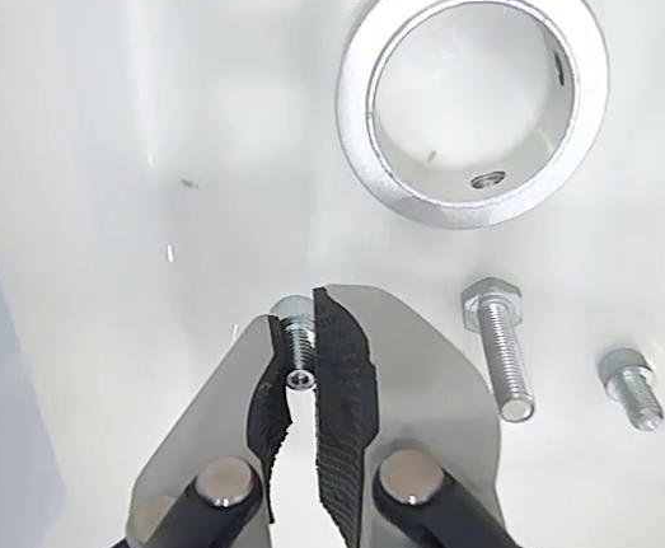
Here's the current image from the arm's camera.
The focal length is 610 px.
Q1. Compute the depth of the spot at (17,14) in camera coordinates. I need it in mm. A rough figure will do. Say it as you would aloud.
A1. one hundred twenty-six millimetres

Q2. Let me know the depth of the small silver bolt at (296,336). I need it in mm. A rough figure will do. Say it as you would aloud.
A2. one hundred twenty-five millimetres

Q3. Can you measure the short cap screw at (633,388) to the small silver bolt at (296,336), in mm? A rough figure will do. Say it as you would aloud.
A3. eighty-five millimetres

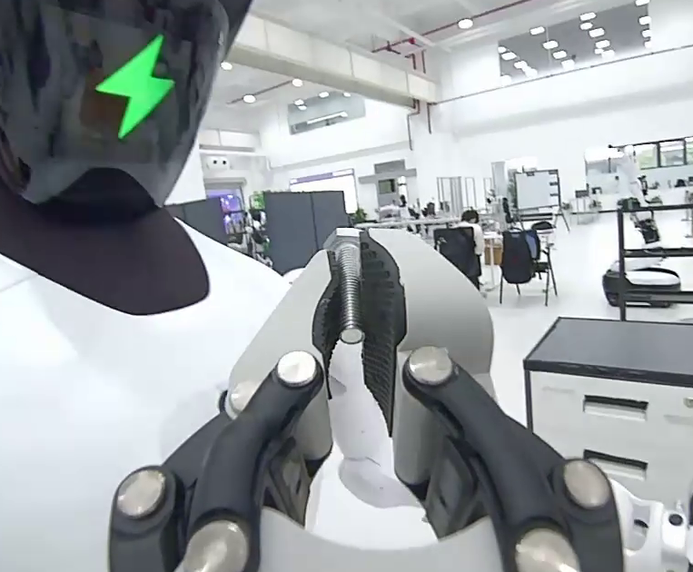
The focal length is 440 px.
Q4. Compute the depth of the spot at (637,265) in camera coordinates. I need it in mm. A rough figure will do. Say it as you would aloud.
A4. three thousand four hundred eighty-two millimetres

Q5. Let me know the depth of the spot at (569,420). I need it in mm. A rough figure will do. Say it as you would aloud.
A5. nine hundred five millimetres

Q6. Can you measure the spot at (167,64) to the spot at (637,265), in mm? A rough figure will do. Say it as you would aloud.
A6. four thousand one hundred five millimetres

